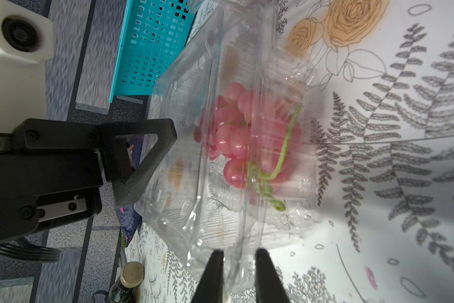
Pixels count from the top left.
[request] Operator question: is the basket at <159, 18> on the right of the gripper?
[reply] no
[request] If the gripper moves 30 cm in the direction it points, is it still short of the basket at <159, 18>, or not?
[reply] yes
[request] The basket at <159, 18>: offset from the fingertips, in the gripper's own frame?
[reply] 13.2 cm left, then 7.5 cm up, then 36.0 cm forward
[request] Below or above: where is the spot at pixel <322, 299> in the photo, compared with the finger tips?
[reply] below
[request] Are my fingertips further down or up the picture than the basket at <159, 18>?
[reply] down
